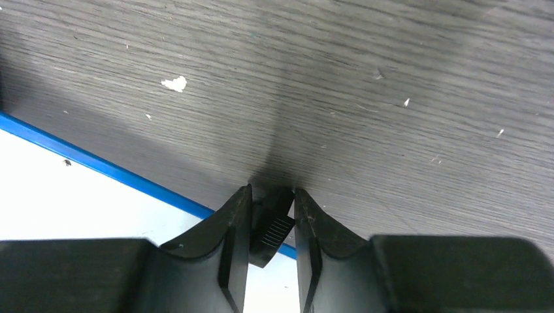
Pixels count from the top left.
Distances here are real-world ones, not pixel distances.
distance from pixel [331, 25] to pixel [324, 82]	19 millimeters.
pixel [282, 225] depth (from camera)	136 millimeters.
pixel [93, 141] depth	149 millimeters.
